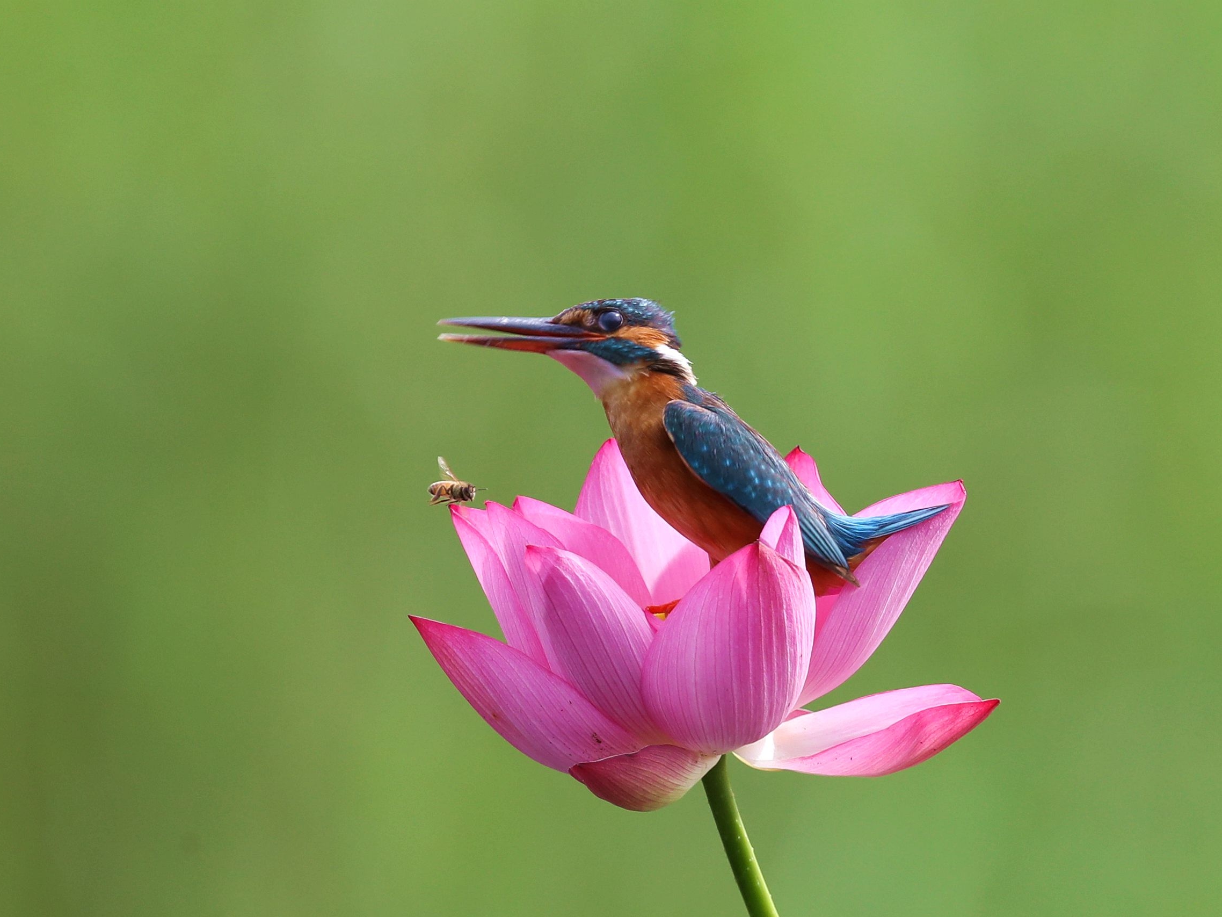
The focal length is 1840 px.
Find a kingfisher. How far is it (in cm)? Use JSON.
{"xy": [689, 437], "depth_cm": 54.0}
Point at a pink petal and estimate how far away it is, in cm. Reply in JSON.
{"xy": [872, 734], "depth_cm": 49.4}
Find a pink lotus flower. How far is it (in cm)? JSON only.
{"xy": [690, 657], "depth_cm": 46.8}
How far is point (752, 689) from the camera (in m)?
0.47
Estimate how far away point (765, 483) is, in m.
0.53
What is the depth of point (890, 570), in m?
0.51
